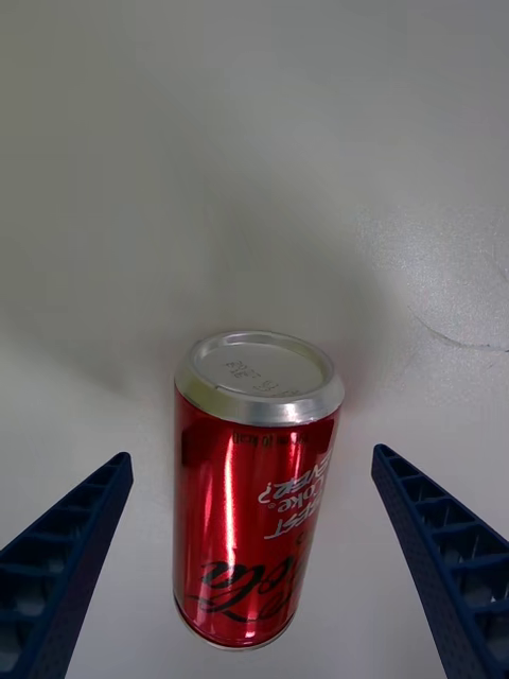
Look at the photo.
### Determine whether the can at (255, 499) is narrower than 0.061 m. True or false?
true

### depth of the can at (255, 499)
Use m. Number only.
0.114

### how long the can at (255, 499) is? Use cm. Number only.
11.1

